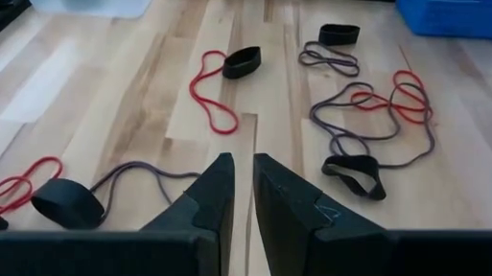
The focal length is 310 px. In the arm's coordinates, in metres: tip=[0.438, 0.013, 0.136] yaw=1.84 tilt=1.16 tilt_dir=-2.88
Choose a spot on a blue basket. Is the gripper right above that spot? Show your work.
Blue basket: pixel (456, 2)
Going straight down, the gripper lands: below the image
Error right in the image ≈ 0.288 m
Error up in the image ≈ 0.304 m
Image right, in the arm's axes = (cos(yaw), sin(yaw)) = (cos(1.84), sin(1.84)) = (-0.266, 0.964)
Image up, in the arm's axes = (-sin(yaw), cos(yaw)) = (-0.964, -0.266)
Move = error right × image right + error up × image up = 0.288 × (-0.266, 0.964) + 0.304 × (-0.964, -0.266) = (-0.370, 0.197) m
Goal = tip + move = (0.438, 0.013) + (-0.370, 0.197) = (0.068, 0.210) m
Length of the move = √((-0.370)² + 0.197²) = 0.419 m
Lined up (within 0.02 m)? 0.419 ≥ 0.02, so no
